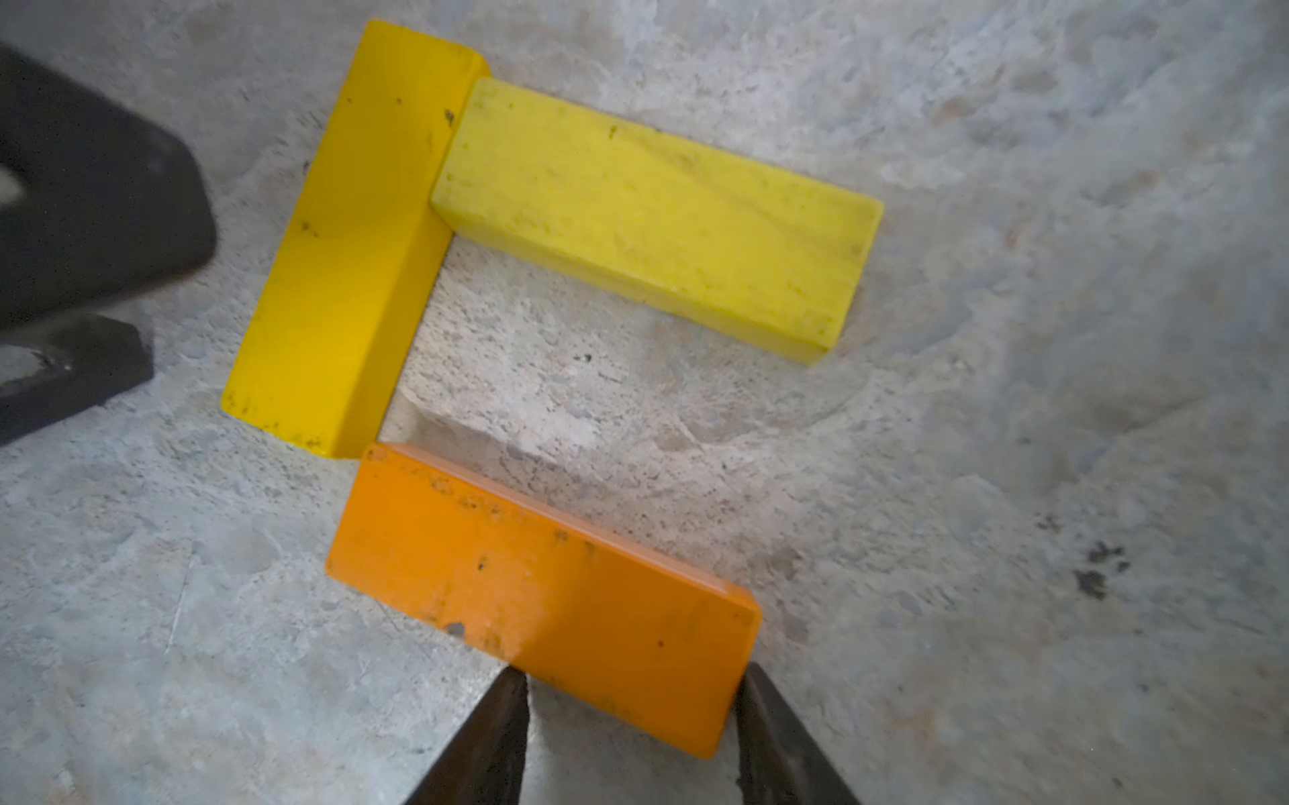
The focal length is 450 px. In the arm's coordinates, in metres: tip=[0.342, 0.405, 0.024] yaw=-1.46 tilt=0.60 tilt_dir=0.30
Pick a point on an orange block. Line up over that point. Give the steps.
Orange block: at (544, 592)
Spot straight below the gripper: (627, 684)
Offset right in the image ≈ -0.014 m
Offset up in the image ≈ 0.021 m
Image right, in the arm's axes = (cos(yaw), sin(yaw)) = (cos(-1.46), sin(-1.46)) = (0.111, -0.994)
Image up, in the arm's axes = (-sin(yaw), cos(yaw)) = (0.994, 0.111)
Move = offset right × image right + offset up × image up = -0.014 × (0.111, -0.994) + 0.021 × (0.994, 0.111) = (0.019, 0.016) m
New position = tip + move = (0.342, 0.405) + (0.019, 0.016) = (0.361, 0.421) m
Distance to move = √(0.019² + 0.016²) = 0.025 m
Lined up before moving (within 0.02 m)? 0.025 ≥ 0.02, so no
